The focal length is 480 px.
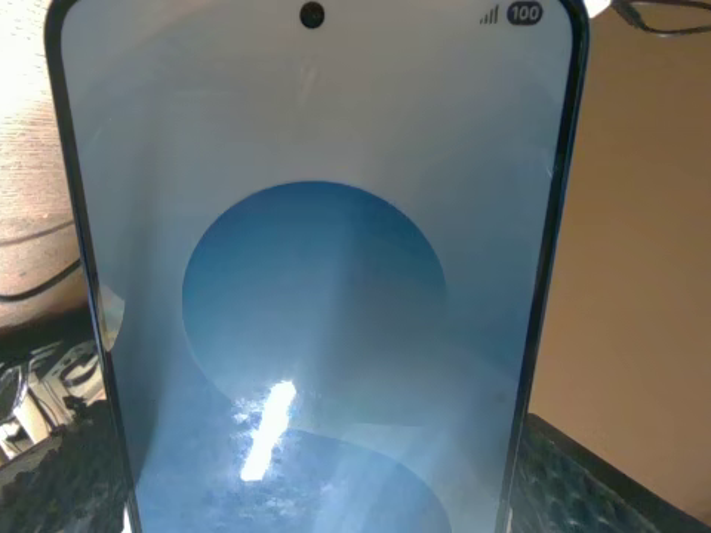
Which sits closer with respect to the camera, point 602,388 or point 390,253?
point 390,253

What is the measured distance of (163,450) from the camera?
88 mm

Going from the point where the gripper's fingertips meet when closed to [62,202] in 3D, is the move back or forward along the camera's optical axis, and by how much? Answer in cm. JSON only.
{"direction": "forward", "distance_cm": 14.1}

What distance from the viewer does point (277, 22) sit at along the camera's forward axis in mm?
67

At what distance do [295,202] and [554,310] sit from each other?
2.757 feet

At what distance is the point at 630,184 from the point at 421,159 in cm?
83.4

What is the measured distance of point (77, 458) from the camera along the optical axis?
7.2 cm

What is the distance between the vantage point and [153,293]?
0.256 feet

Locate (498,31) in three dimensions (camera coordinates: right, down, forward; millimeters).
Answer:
(20, -33, 69)

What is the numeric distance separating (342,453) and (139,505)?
0.042 m

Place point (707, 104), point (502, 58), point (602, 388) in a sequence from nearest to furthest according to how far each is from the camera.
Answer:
point (502, 58) < point (707, 104) < point (602, 388)

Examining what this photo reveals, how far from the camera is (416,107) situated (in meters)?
0.072

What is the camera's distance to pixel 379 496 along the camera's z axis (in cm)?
9.6

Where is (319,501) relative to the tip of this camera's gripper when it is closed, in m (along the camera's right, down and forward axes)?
(0.000, 0.013, 0.001)

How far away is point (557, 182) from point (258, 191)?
0.151 ft

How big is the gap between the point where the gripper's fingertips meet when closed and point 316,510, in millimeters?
16

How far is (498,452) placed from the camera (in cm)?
9.3

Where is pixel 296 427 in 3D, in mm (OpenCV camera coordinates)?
(-11, 30, 89)

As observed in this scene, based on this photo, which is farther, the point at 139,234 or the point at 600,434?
the point at 600,434

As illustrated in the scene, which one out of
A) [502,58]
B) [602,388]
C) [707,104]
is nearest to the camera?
[502,58]

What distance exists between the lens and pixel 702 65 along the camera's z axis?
0.748 meters

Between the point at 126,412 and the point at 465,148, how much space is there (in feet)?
0.244

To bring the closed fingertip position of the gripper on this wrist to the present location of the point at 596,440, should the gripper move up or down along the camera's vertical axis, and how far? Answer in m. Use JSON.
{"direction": "down", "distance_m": 0.263}

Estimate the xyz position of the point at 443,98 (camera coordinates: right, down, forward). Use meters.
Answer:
(0.013, -0.025, 0.072)

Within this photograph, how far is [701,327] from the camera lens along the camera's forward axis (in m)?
0.775

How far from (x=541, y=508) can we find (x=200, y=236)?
7.4 cm
